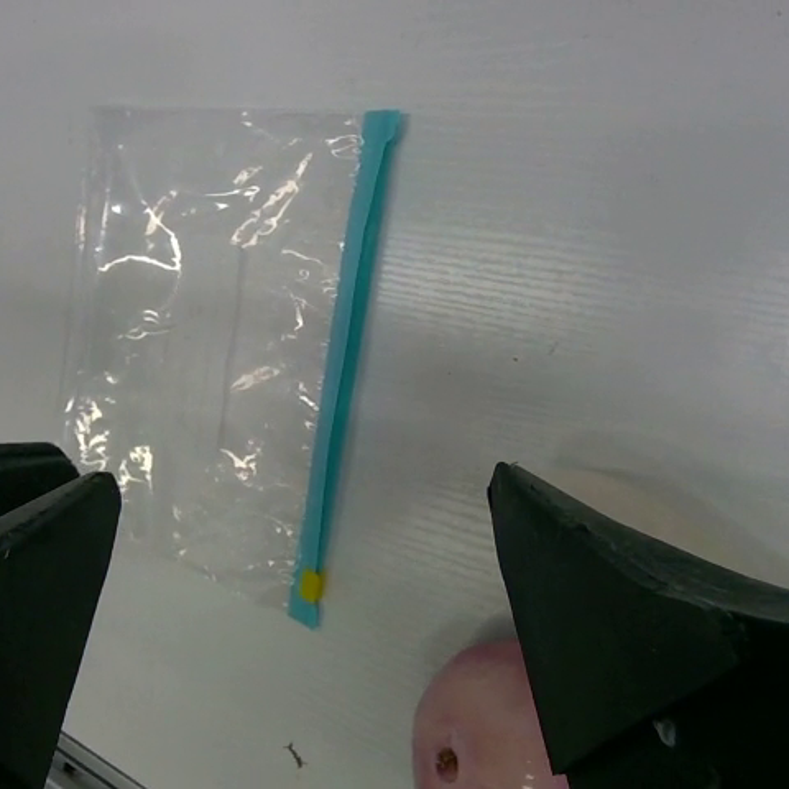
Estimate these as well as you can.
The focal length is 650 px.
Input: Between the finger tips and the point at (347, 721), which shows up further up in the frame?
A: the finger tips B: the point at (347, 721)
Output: A
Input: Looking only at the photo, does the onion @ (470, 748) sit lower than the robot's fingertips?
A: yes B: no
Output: A
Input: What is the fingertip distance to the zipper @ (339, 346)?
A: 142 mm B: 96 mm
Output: A
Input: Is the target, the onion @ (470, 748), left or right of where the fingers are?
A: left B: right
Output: B
